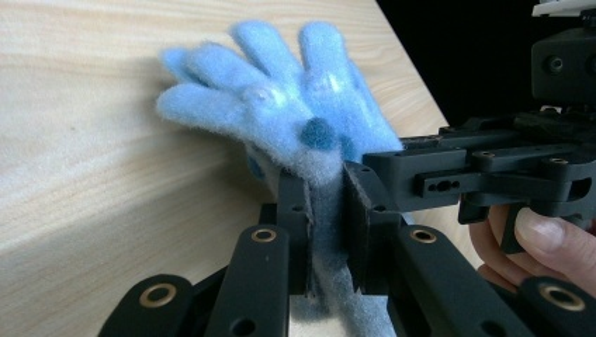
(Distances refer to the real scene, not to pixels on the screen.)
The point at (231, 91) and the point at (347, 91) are 1.6 in apart.
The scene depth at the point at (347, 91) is 4.3 in.
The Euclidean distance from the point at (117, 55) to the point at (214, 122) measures 2.5 in.
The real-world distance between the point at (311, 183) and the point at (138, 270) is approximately 2.5 in.
